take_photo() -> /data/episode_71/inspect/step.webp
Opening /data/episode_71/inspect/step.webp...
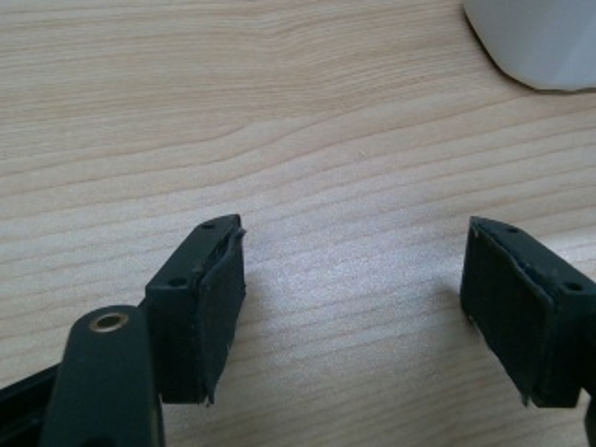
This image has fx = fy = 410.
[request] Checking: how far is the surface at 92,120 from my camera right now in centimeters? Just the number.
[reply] 14.1
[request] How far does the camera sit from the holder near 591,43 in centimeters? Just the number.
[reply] 12.3
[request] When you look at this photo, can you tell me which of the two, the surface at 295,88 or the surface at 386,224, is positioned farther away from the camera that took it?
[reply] surface at 295,88
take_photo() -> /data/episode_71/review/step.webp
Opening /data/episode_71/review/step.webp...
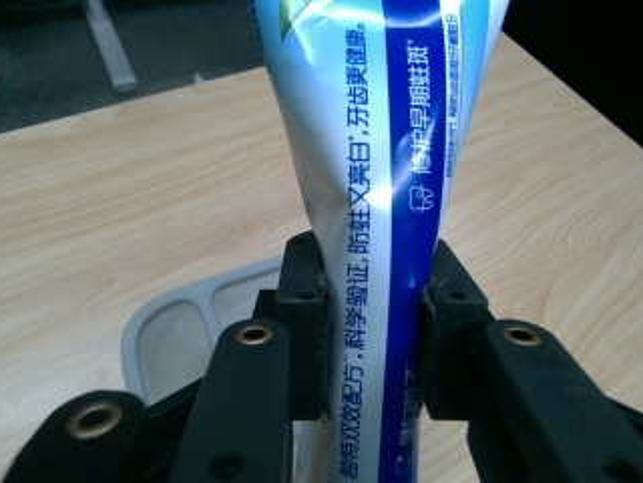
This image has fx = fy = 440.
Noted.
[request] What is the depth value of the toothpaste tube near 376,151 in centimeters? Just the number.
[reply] 7.6
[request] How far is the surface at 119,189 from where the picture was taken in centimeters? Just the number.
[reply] 34.9
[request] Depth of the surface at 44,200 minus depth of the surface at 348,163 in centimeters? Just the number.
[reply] 25.9
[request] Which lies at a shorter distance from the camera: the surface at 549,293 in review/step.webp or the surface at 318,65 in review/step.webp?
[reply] surface at 318,65 in review/step.webp
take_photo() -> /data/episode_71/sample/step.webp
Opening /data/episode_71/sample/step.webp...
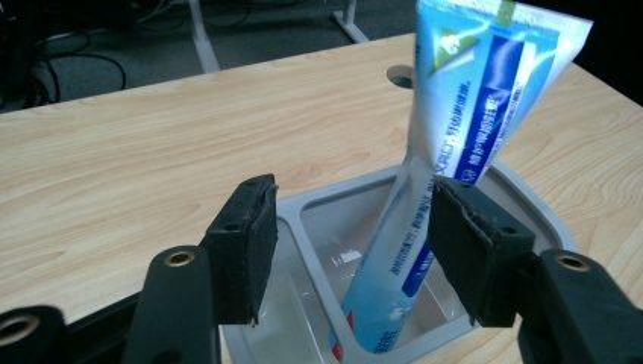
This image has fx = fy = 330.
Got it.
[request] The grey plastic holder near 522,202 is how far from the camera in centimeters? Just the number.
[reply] 15.8
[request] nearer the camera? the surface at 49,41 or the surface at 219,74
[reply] surface at 219,74
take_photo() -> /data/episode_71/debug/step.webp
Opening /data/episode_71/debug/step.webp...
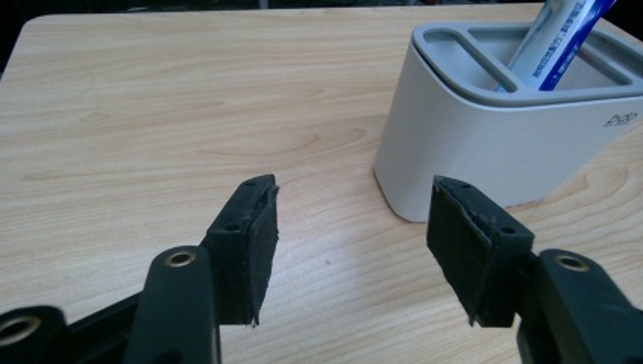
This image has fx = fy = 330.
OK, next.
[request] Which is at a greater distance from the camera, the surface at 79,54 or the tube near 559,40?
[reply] surface at 79,54
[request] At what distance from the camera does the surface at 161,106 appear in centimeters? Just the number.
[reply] 28.7
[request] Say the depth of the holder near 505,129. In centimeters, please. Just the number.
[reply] 16.7
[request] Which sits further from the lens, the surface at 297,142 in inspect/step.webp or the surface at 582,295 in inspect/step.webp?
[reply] surface at 297,142 in inspect/step.webp
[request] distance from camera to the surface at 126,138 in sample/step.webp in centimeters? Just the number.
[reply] 30.7
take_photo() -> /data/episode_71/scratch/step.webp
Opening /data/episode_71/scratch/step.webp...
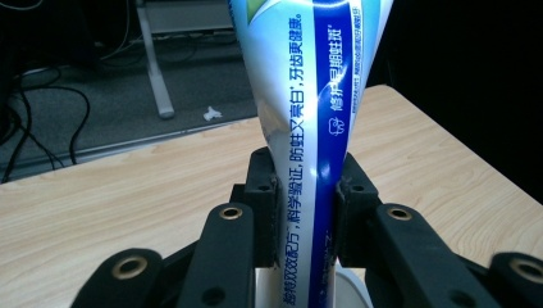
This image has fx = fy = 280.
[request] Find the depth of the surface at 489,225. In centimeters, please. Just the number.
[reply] 36.6
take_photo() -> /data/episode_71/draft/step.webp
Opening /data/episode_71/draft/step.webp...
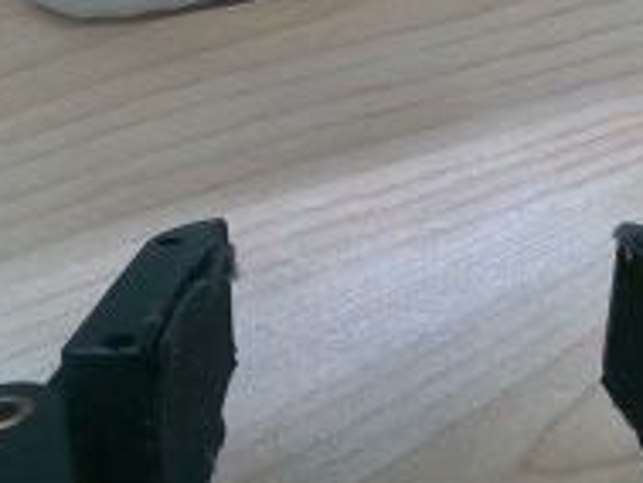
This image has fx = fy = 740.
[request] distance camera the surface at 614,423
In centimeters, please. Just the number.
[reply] 12.7
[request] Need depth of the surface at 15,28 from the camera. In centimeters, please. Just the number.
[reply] 17.1
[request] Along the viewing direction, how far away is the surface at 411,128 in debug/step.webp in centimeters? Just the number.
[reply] 19.6
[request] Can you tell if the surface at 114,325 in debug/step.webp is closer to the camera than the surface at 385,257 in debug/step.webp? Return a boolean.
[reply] true
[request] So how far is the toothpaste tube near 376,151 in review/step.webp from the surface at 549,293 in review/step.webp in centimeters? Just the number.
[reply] 33.1
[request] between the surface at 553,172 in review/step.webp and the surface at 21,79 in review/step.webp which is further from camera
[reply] surface at 21,79 in review/step.webp
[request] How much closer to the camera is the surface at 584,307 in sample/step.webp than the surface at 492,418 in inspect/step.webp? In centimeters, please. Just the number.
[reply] 3.7
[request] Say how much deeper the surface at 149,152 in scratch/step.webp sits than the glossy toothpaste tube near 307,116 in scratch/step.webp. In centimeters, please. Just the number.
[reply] 30.9
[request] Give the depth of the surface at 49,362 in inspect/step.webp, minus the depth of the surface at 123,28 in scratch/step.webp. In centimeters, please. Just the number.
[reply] -149.8
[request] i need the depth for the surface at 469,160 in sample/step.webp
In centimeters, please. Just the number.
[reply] 10.5
